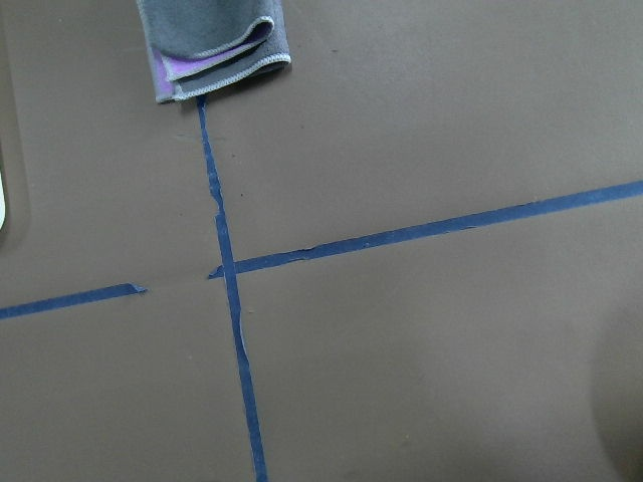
**how far away is the surface at 375,281 from the surface at 35,206
Use a full sentence.**
The Euclidean distance from the surface at 35,206 to the surface at 375,281 measures 309 millimetres.

**Judging from the image, how far is the surface at 170,275 from the surface at 324,335? Use a full sentence.**
The surface at 324,335 lies at a distance from the surface at 170,275 of about 138 millimetres.

**Looking at this photo, is the surface at 375,281 farther from the camera than the surface at 35,206? Answer yes or no.**
no

**what depth is the surface at 74,259 at
Use a full sentence.**
The picture puts the surface at 74,259 at a depth of 404 millimetres.

**How far back from the lens is the surface at 312,302? Use a full sentence.**
The scene depth at the surface at 312,302 is 366 millimetres.

**distance from camera to the surface at 324,335? Use a full sentence.**
The z-distance from the camera to the surface at 324,335 is 363 millimetres.

**How far is the surface at 170,275 from me, looking through this camera? Use a full sentence.**
The distance from the camera to the surface at 170,275 is 388 millimetres.

